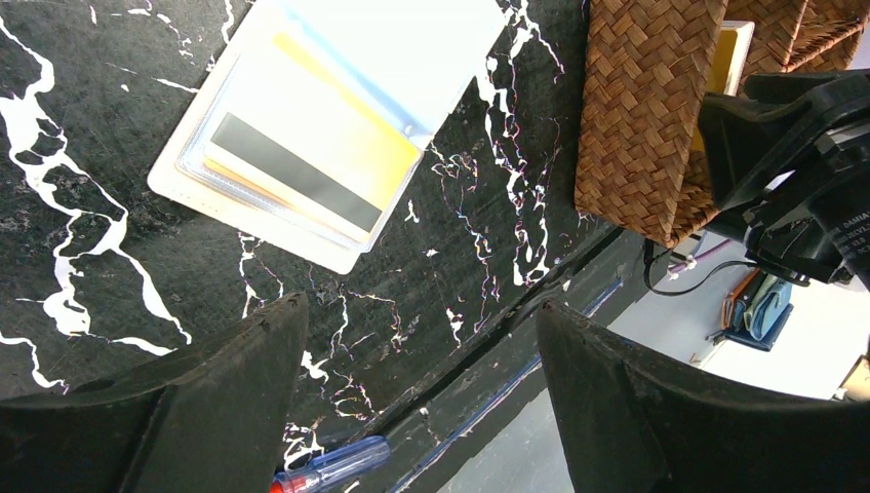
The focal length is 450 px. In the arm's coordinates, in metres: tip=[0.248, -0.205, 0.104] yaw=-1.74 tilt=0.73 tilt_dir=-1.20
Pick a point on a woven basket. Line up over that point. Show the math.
Woven basket: at (641, 185)
Spot straight below the gripper: (319, 222)
Gap right in the image ≈ 0.204 m
Gap up in the image ≈ -0.017 m, after correcting for the viewing angle (in raw pixels, the point is above the landing spot)
Image right, in the arm's axes = (cos(yaw), sin(yaw)) = (cos(-1.74), sin(-1.74)) = (-0.168, -0.986)
Image up, in the arm's axes = (-sin(yaw), cos(yaw)) = (0.986, -0.168)
Move = gap right · image right + gap up · image up = 0.204 · (-0.168, -0.986) + (-0.017) · (0.986, -0.168) = (-0.051, -0.198) m
New position = tip + move = (0.248, -0.205) + (-0.051, -0.198) = (0.197, -0.403) m
Distance to move = √((-0.051)² + (-0.198)²) = 0.204 m
Lined up already (within 0.02 m)? 0.204 ≥ 0.02, so no
